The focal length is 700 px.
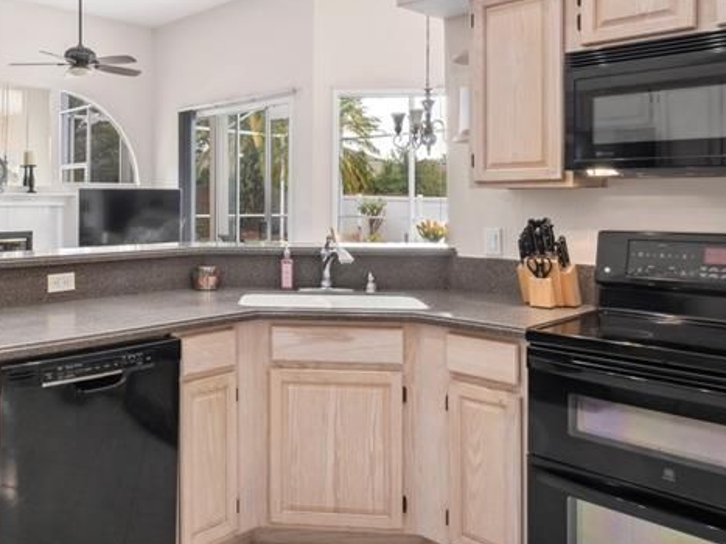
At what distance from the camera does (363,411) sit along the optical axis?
8.52 ft

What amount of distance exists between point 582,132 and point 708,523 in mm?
1246

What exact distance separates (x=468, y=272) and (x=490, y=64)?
871mm

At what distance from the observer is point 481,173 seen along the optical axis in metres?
2.85

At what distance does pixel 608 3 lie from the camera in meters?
2.54

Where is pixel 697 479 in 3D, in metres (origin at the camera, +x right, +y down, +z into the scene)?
(0.83, 0.53, 2.09)

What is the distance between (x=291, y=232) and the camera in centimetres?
616

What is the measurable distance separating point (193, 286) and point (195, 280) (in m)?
0.04

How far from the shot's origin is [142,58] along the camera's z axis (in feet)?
23.6

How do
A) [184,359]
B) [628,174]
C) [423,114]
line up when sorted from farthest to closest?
1. [423,114]
2. [628,174]
3. [184,359]

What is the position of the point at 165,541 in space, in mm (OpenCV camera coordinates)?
(-646, 865, 2231)

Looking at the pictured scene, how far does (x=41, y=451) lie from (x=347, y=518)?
1212mm

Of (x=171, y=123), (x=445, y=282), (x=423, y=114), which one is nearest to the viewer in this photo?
(x=445, y=282)

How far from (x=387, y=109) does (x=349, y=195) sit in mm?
837

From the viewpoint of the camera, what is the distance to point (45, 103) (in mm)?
6268

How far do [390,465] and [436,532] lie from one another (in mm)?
271

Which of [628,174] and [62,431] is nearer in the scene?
[62,431]

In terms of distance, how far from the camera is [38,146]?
20.5ft

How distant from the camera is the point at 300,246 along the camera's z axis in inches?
123

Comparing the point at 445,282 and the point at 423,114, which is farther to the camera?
the point at 423,114

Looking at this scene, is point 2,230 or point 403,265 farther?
point 2,230

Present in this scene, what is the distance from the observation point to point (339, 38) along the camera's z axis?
590cm

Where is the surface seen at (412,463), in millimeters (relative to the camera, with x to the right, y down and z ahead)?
(148, 682, 2672)
